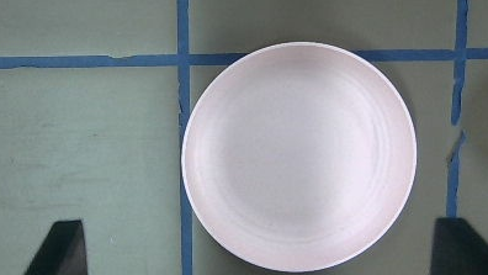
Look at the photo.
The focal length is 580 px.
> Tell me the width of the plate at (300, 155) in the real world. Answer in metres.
0.199 m
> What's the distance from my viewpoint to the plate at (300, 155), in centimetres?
50.7 cm
